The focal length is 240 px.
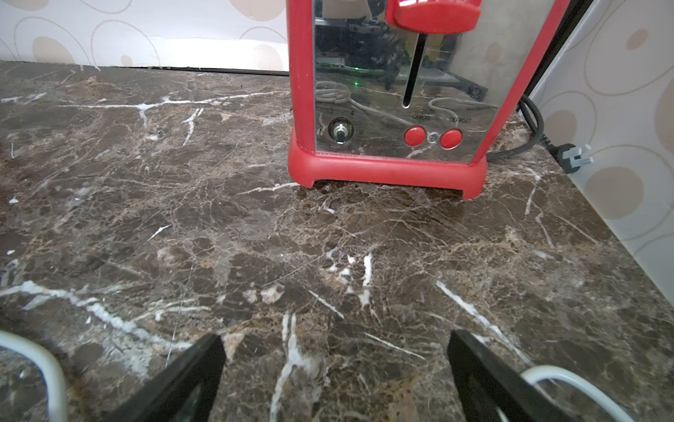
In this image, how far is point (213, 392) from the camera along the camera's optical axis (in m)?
0.090

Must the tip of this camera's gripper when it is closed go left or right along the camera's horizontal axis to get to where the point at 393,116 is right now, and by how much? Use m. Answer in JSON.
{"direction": "right", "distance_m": 0.041}

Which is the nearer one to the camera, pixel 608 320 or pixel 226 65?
pixel 608 320

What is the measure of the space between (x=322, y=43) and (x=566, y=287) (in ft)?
0.804

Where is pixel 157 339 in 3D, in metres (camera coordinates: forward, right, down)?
(0.149, -0.114, 0.077)

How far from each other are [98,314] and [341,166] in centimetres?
19.3

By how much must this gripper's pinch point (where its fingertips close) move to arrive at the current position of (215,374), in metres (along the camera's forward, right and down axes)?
(-0.004, -0.048, 0.009)

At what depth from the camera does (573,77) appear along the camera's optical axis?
12.85 inches

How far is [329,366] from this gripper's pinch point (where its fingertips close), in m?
0.064

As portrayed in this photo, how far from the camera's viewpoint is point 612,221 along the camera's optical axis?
0.272 metres

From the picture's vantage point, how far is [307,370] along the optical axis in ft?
0.472

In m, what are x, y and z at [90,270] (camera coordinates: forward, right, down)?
(0.173, -0.181, 0.041)

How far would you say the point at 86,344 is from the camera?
146mm

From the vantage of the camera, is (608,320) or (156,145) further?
(156,145)

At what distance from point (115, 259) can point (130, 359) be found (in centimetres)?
7.5

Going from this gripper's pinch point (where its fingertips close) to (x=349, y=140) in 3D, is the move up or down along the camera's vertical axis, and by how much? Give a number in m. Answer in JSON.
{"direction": "up", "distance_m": 0.101}

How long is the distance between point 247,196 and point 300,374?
144mm

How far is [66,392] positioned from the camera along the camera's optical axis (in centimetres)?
13.1

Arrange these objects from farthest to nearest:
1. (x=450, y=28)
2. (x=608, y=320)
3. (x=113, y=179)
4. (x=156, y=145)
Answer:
(x=156, y=145) → (x=113, y=179) → (x=608, y=320) → (x=450, y=28)

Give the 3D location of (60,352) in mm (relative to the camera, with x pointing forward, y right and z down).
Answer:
(143, -167, 80)

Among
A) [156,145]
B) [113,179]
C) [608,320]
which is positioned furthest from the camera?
[156,145]

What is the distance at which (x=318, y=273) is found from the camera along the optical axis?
18.0 centimetres

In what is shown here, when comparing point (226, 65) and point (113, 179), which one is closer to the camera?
point (113, 179)

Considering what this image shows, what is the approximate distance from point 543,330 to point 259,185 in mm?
250

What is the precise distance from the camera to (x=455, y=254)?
0.196 meters

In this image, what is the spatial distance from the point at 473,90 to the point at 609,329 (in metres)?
0.185

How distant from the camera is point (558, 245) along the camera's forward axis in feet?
0.675
